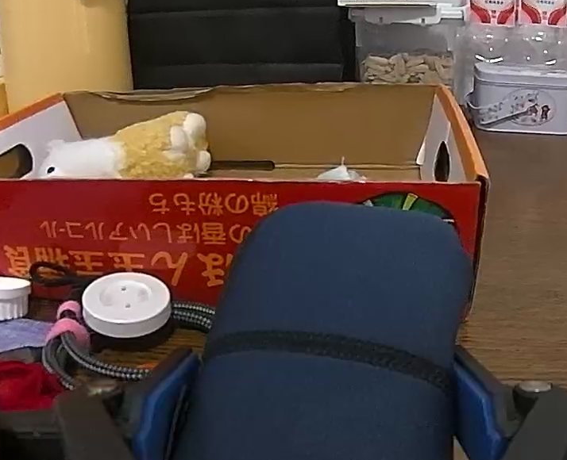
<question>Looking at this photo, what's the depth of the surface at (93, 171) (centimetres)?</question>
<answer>38.8</answer>
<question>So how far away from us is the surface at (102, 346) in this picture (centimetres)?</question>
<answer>25.5</answer>
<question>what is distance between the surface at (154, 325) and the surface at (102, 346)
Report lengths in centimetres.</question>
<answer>2.8</answer>
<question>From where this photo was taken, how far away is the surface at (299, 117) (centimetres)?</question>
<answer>46.3</answer>
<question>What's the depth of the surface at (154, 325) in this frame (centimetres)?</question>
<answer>25.1</answer>
